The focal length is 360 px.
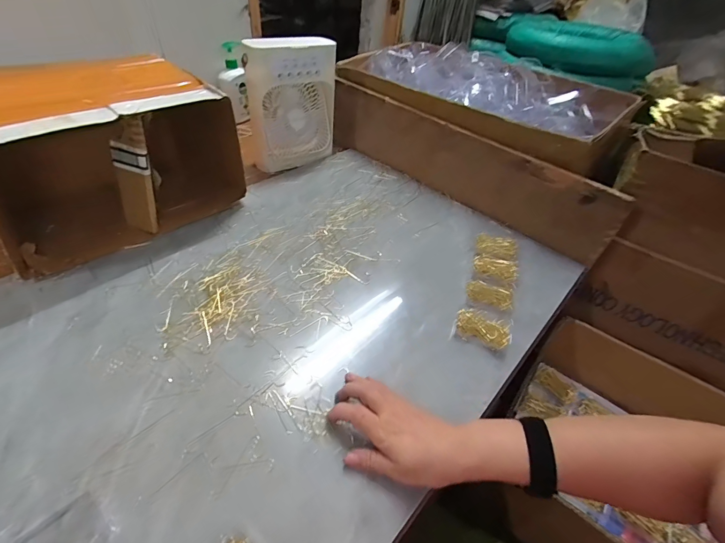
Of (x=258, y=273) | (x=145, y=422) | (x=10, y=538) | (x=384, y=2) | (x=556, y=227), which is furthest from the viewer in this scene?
(x=384, y=2)

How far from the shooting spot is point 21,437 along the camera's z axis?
1.210 feet

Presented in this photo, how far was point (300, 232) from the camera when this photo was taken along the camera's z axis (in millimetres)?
665

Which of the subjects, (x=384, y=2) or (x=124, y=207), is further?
(x=384, y=2)

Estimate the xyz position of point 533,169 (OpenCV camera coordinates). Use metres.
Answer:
(0.324, -0.194, 0.690)

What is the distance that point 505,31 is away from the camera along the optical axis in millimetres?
1471

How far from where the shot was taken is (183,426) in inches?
15.54

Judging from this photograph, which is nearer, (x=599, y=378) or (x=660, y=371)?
(x=660, y=371)

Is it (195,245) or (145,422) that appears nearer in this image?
(145,422)

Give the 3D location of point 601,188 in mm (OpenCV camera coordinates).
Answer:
(397, -138, 605)

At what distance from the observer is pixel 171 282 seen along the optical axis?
21.29 inches

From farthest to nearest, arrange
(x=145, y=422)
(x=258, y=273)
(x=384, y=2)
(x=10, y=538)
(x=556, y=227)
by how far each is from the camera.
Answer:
(x=384, y=2) > (x=556, y=227) > (x=258, y=273) > (x=145, y=422) > (x=10, y=538)

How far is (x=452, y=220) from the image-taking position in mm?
755

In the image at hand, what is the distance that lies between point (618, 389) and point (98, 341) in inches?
33.95

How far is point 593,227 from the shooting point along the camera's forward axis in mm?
632

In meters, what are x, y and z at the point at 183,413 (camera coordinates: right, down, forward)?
(-0.199, 0.158, 0.405)

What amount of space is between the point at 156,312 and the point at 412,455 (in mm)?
379

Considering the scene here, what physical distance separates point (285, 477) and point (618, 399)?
2.175 feet

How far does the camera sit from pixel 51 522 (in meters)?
0.322

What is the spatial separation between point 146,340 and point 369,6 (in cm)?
173.8

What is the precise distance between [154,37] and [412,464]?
3.394ft

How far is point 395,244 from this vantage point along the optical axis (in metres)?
0.677

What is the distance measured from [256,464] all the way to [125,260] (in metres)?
0.388
